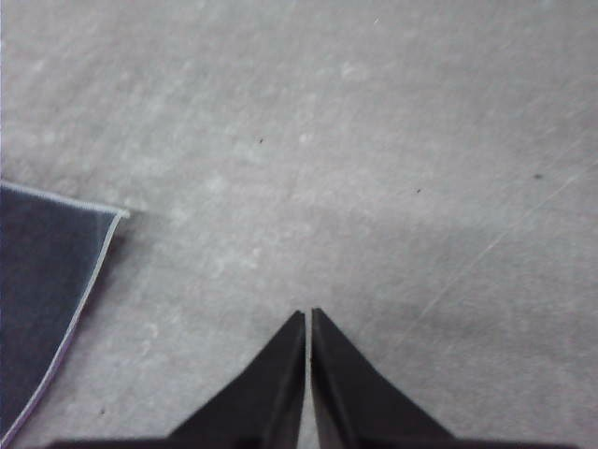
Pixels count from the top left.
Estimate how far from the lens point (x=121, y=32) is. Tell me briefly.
Point (x=121, y=32) has a depth from the camera of 19.0 inches.
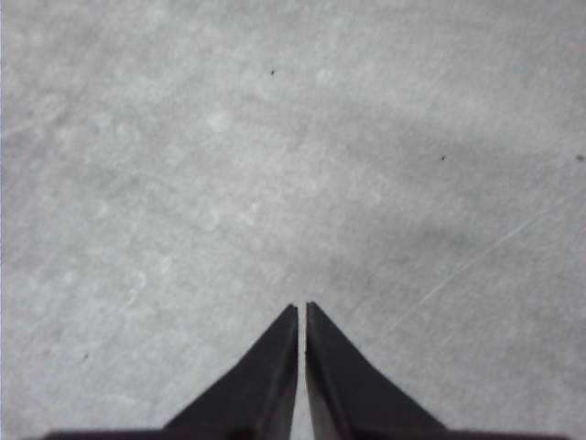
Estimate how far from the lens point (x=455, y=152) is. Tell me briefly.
Point (x=455, y=152) has a depth from the camera of 11.2 inches.
